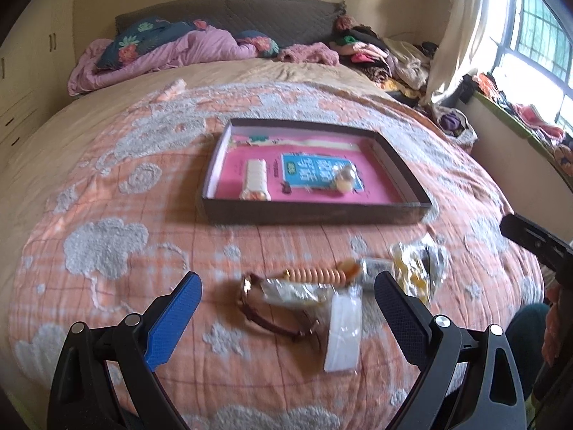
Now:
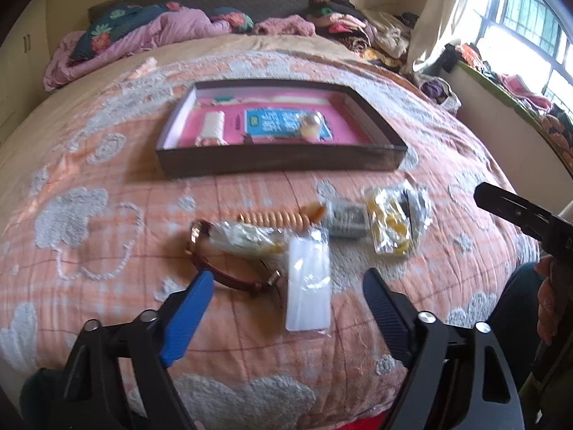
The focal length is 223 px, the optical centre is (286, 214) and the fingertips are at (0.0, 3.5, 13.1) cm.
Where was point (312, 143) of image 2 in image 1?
[350, 202]
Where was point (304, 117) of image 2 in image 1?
[340, 170]
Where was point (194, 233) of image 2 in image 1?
[247, 286]
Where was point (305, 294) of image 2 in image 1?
[341, 341]
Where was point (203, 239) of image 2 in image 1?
[251, 290]
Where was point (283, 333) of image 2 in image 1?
[320, 372]
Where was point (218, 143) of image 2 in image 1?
[264, 198]
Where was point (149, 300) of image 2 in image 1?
[197, 341]
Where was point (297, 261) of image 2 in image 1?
[336, 315]
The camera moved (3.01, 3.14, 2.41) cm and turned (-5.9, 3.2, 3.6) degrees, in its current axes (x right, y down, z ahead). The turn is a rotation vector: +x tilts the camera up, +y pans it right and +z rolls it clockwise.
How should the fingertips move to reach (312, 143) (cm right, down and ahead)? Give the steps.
Same point in image 1: (350, 202)
Lens distortion: too large to triangulate
Depth ≈ 22.1 cm
Right of the camera ≈ 2.8 cm
Down from the camera ≈ -7.4 cm
Offset = (right, down, depth) - fingertips = (2.8, -7.4, 22.1) - (0.0, 3.5, 13.1) = (2.8, -10.9, 9.0) cm
Between the fingers? no
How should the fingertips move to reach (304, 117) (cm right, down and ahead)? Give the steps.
Same point in image 1: (340, 170)
Lens distortion: too large to triangulate
Depth ≈ 26.5 cm
Right of the camera ≈ 2.3 cm
Down from the camera ≈ -12.5 cm
Offset = (right, down, depth) - fingertips = (2.3, -12.5, 26.5) - (0.0, 3.5, 13.1) = (2.3, -16.0, 13.4) cm
Between the fingers? no
